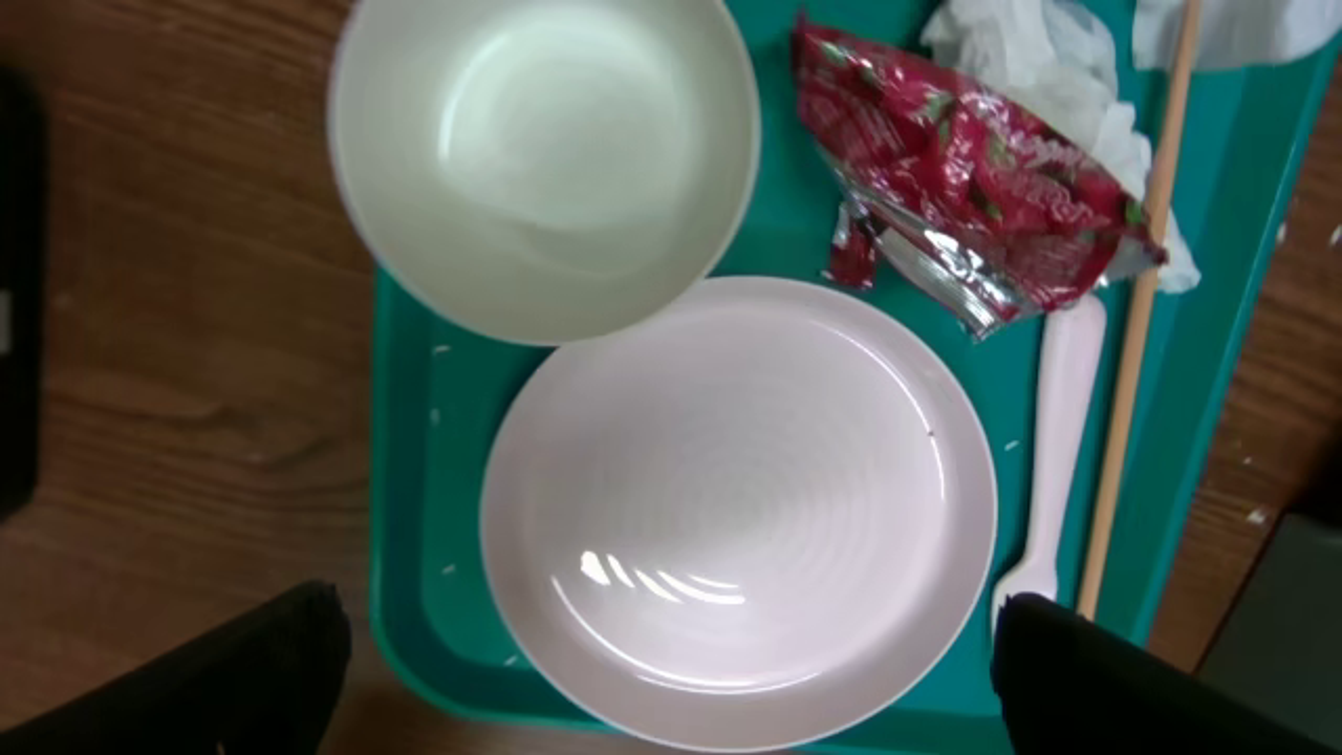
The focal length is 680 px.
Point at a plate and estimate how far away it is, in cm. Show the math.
Position in the image: (739, 514)
Opposite edges: (510, 627), (974, 412)
Size in the image = sqrt((974 - 510)^2 + (627 - 412)^2) = 511 px
Physical size ≈ 18.7 cm
Distance from the camera = focal length * physical size / size in the image = 680 * 18.7 / 511 = 24.9 cm
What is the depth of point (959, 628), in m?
0.25
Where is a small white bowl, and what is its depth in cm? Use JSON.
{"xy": [548, 118], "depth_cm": 22.9}
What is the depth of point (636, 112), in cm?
22.8
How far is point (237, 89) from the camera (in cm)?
23.1
